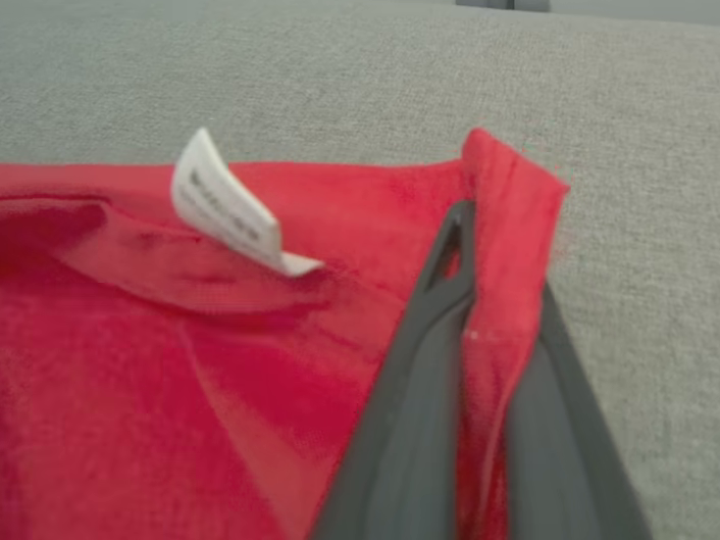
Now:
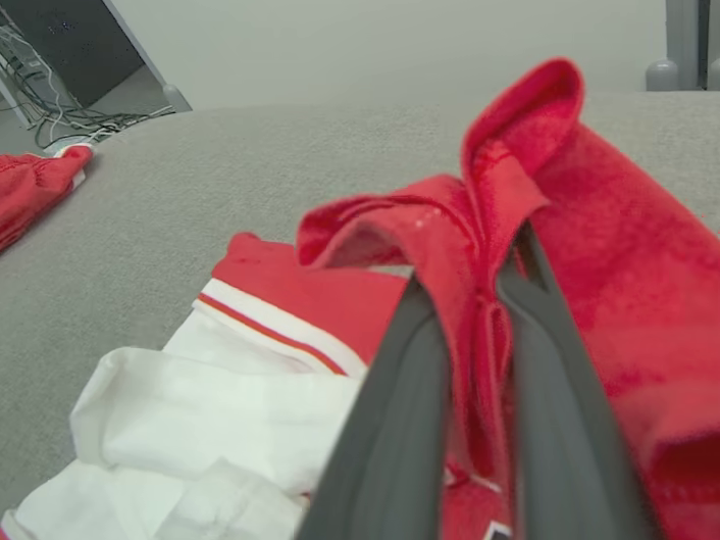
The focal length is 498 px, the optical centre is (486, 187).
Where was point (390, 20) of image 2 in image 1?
out of view
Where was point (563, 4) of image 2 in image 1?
out of view
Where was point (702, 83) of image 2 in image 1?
[510, 11]
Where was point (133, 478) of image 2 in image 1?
out of view
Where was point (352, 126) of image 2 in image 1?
[46, 11]
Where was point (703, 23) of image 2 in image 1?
out of view
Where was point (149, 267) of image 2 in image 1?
out of view
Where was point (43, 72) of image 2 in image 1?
out of view
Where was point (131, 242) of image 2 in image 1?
out of view
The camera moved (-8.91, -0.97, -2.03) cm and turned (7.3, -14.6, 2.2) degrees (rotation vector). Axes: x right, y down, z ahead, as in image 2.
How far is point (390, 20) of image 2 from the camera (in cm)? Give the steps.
Same point in image 1: out of view, so can't triangulate
Depth ≈ 70.0 cm
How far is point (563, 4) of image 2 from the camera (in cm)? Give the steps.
Same point in image 1: out of view, so can't triangulate
Depth ≈ 58.9 cm
